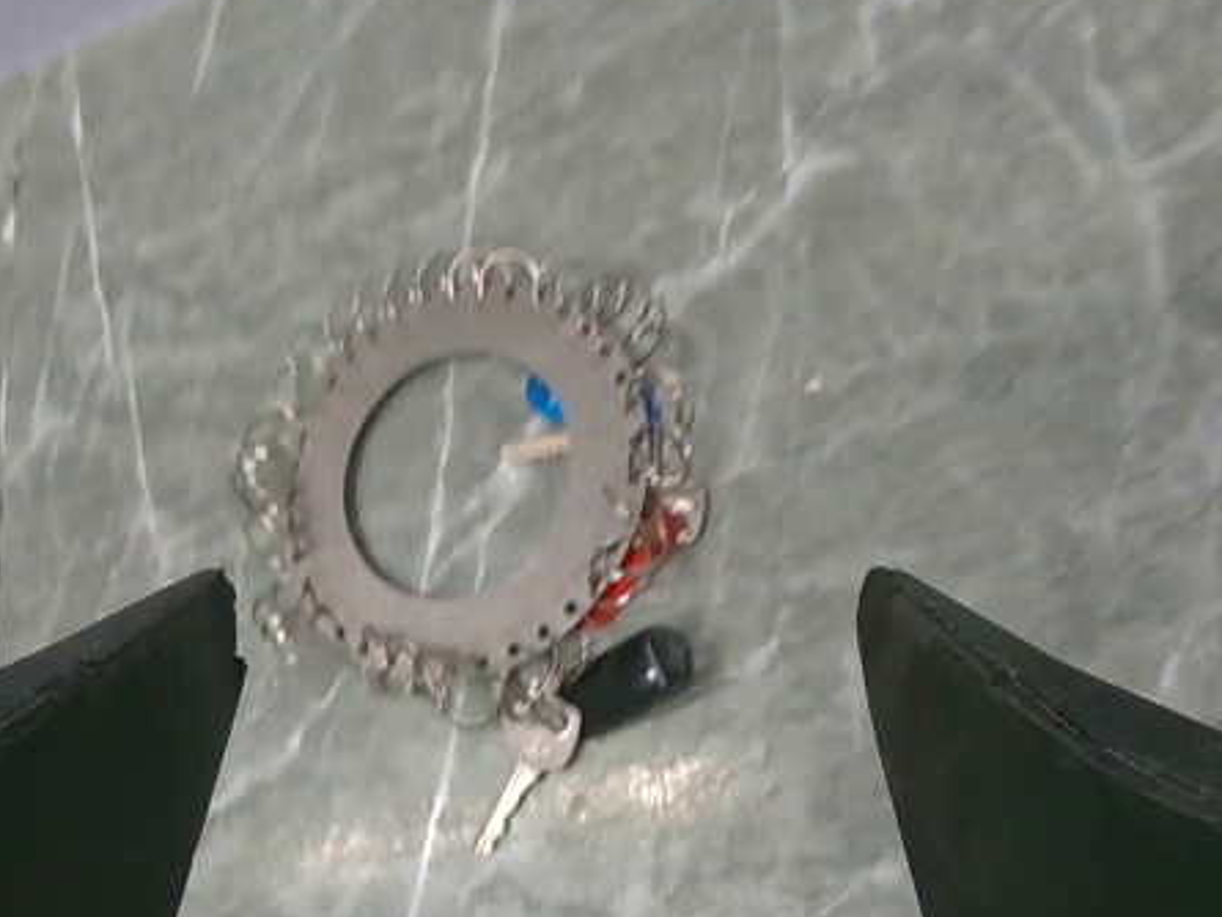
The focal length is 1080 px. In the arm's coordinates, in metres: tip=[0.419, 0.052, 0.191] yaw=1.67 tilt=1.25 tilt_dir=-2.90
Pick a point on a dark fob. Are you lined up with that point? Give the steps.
Dark fob: at (638, 674)
Spot straight below the gripper: (810, 726)
Error right in the picture ≈ -0.047 m
Error up in the picture ≈ 0.016 m
Picture right, in the arm's axes = (cos(yaw), sin(yaw)) = (cos(1.67), sin(1.67)) = (-0.099, 0.995)
Picture up, in the arm's axes = (-sin(yaw), cos(yaw)) = (-0.995, -0.099)
Move = error right × picture right + error up × picture up = -0.047 × (-0.099, 0.995) + 0.016 × (-0.995, -0.099) = (-0.011, -0.048) m
Target = tip + move = (0.419, 0.052) + (-0.011, -0.048) = (0.408, 0.004) m
Length of the move = √((-0.011)² + (-0.048)²) = 0.049 m
Lined up (within 0.02 m)? 0.049 ≥ 0.02, so no
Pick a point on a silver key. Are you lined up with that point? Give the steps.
Silver key: at (542, 748)
Spot straight below the gripper: (810, 726)
Error right in the picture ≈ -0.082 m
Error up in the picture ≈ -0.004 m
Picture right, in the arm's axes = (cos(yaw), sin(yaw)) = (cos(1.67), sin(1.67)) = (-0.099, 0.995)
Picture up, in the arm's axes = (-sin(yaw), cos(yaw)) = (-0.995, -0.099)
Move = error right × picture right + error up × picture up = -0.082 × (-0.099, 0.995) + (-0.004) × (-0.995, -0.099) = (0.012, -0.081) m
Target = tip + move = (0.419, 0.052) + (0.012, -0.081) = (0.431, -0.029) m
Length of the move = √(0.012² + (-0.081)²) = 0.082 m
Lined up (within 0.02 m)? 0.082 ≥ 0.02, so no
